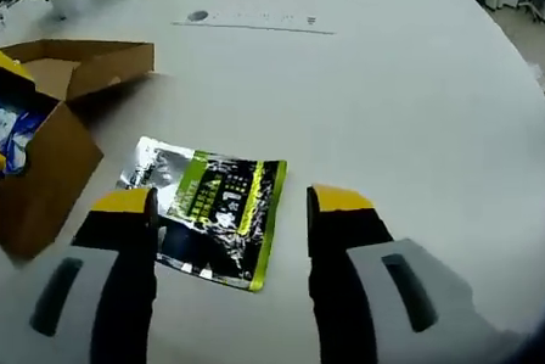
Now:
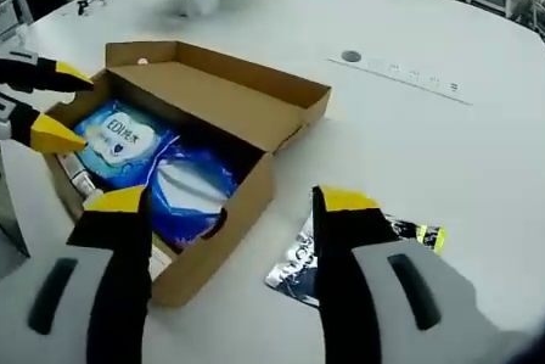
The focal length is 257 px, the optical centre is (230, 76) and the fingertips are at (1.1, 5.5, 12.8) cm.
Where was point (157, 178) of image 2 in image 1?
[12, 148]
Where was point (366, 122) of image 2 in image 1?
[199, 69]
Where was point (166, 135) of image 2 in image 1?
[19, 115]
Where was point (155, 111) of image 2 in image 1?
[15, 98]
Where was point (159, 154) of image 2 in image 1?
[14, 129]
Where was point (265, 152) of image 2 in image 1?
[59, 102]
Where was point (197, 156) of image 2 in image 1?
[35, 124]
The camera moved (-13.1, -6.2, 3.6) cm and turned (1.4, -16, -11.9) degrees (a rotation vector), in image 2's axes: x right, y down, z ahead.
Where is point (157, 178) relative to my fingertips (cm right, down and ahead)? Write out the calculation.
Match in image 1: (12, 148)
Lens distortion: large, but it has little effect on this depth
With the camera's turn undone = (12, 148) rotated by (-1.4, 16, 11.9) degrees = (105, 110)
Disparity in y = 110 − 178 = -68 px
Pixels from centre = 110 − 76 = 34 px
Depth = (focal length × move down − pixels from centre × move ahead) / disparity = (257 × (-6.2) − 34 × 3.6) / (-68) = (-1593.4 − 122.4) / (-68) = -1715.8 / (-68) = 25.2 cm
Right of the camera ≈ -7.8 cm
Down from the camera ≈ 10.8 cm
Offset = (right, down, depth) − fingertips = (-7.8, 10.8, 25.2) − (1.1, 5.5, 12.8) = (-8.9, 5.3, 12.4) cm
If I closed now, would that point be between the fingertips? no
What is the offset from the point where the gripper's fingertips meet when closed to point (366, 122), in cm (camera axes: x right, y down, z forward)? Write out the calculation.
Match in image 1: (199, 69)
Lens distortion: too large to triangulate
Depth by eye ≈ 31.7 cm
Right of the camera ≈ 18.9 cm
Down from the camera ≈ 6.3 cm
Offset = (right, down, depth) − fingertips = (18.9, 6.3, 31.7) − (1.1, 5.5, 12.8) = (17.8, 0.8, 18.9) cm
If I closed now, would that point be between the fingertips? no
